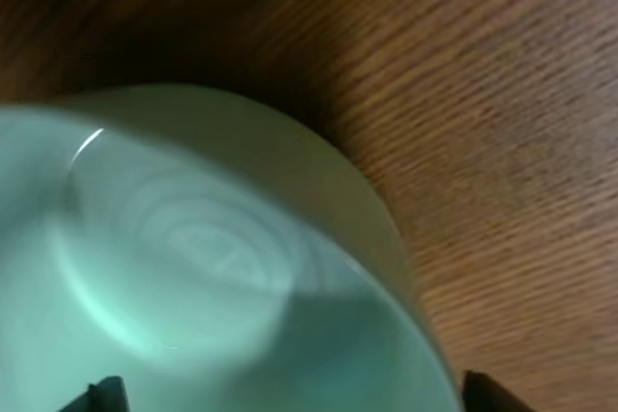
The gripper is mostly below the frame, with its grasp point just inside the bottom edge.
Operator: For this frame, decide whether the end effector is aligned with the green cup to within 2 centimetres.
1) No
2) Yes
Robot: 1) No
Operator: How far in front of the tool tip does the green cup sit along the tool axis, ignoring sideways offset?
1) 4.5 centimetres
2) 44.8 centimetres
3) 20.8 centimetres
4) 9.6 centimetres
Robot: 1) 4.5 centimetres
